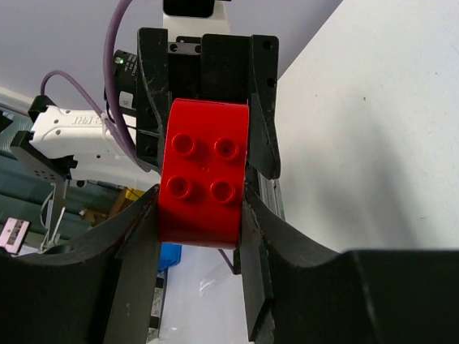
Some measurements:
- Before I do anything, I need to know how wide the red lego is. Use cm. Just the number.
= 3.2
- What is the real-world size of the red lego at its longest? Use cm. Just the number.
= 5.8
